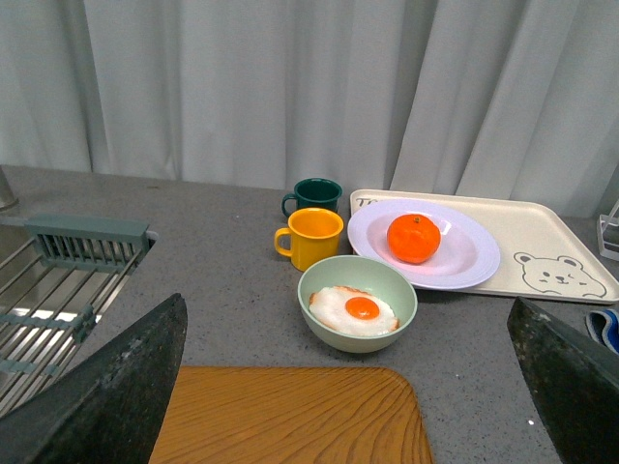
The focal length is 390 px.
**Would the left arm have the shorter reach to the plate @ column 467, row 256, if arms stood at the photo's left and right edges?
a) yes
b) no**
b)

**Suppose someone pokes the plate @ column 467, row 256 so it slides right in the picture; does it go away from the centre or toward the centre of the frame?
a) away from the centre
b) toward the centre**
a)

